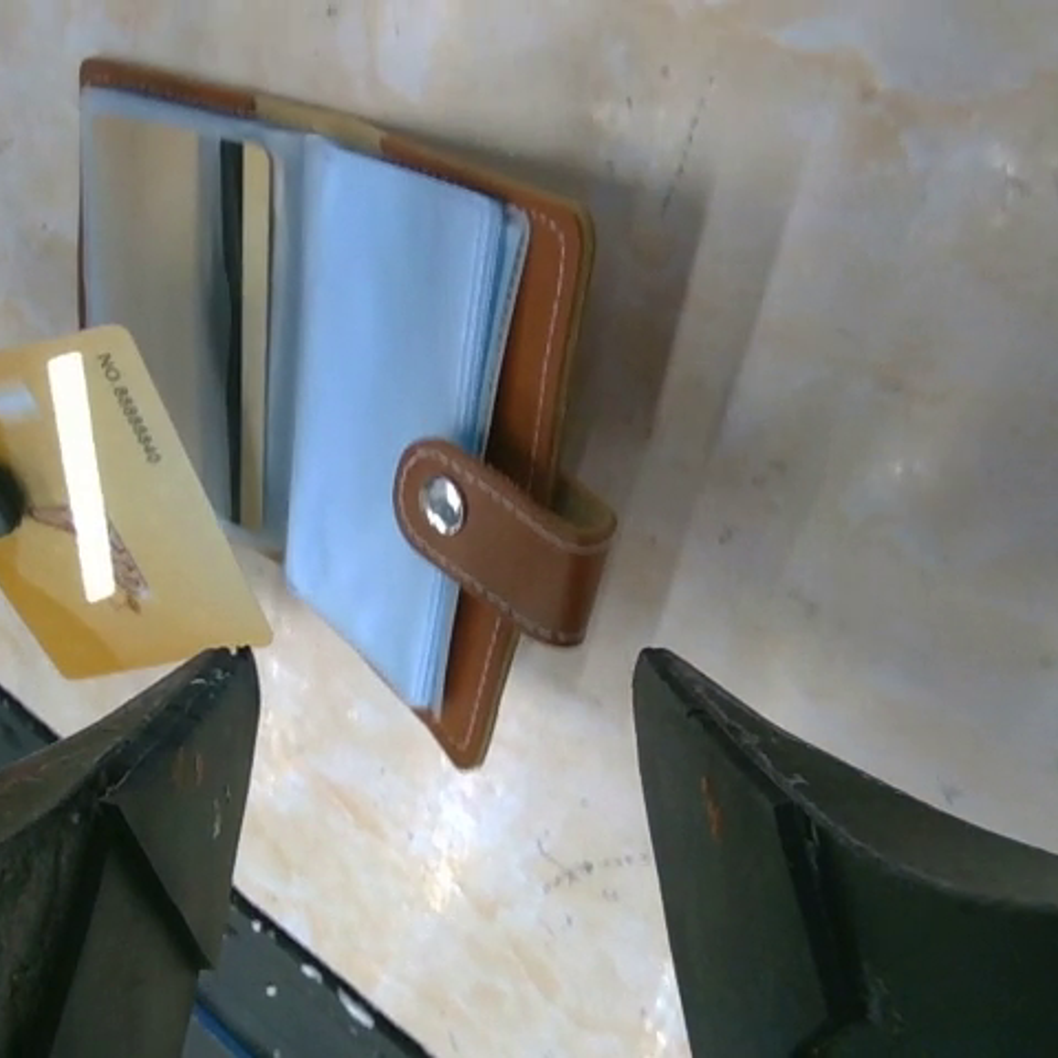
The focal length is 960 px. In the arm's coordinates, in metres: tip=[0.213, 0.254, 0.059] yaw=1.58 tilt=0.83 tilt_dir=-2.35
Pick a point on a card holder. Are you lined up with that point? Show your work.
Card holder: pixel (433, 530)
Spot straight below the gripper: (504, 629)
Offset right in the image ~ -0.010 m
Offset up in the image ~ 0.017 m
Image right, in the arm's axes = (cos(yaw), sin(yaw)) = (cos(1.58), sin(1.58)) = (-0.009, 1.000)
Image up, in the arm's axes = (-sin(yaw), cos(yaw)) = (-1.000, -0.009)
Move = offset right * image right + offset up * image up = -0.010 * (-0.009, 1.000) + 0.017 * (-1.000, -0.009) = (-0.017, -0.010) m
Goal = tip + move = (0.213, 0.254) + (-0.017, -0.010) = (0.196, 0.244) m
Length of the move = sqrt((-0.017)**2 + (-0.010)**2) = 0.01972 m
Lined up (within 0.02 m)? 0.01972 < 0.02, so yes
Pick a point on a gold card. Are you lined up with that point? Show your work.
Gold card: pixel (115, 571)
Spot straight below the gripper: (504, 629)
Offset right in the image ~ -0.091 m
Offset up in the image ~ -0.006 m (as if seen from straight overhead; perspective puts the point's pixel above the landing spot)
Image right, in the arm's axes = (cos(yaw), sin(yaw)) = (cos(1.58), sin(1.58)) = (-0.009, 1.000)
Image up, in the arm's axes = (-sin(yaw), cos(yaw)) = (-1.000, -0.009)
Move = offset right * image right + offset up * image up = -0.091 * (-0.009, 1.000) + (-0.006) * (-1.000, -0.009) = (0.007, -0.091) m
Goal = tip + move = (0.213, 0.254) + (0.007, -0.091) = (0.220, 0.163) m
Length of the move = sqrt(0.007**2 + (-0.091)**2) = 0.091 m
Lined up (within 0.02 m)? 0.091 >= 0.02, so no
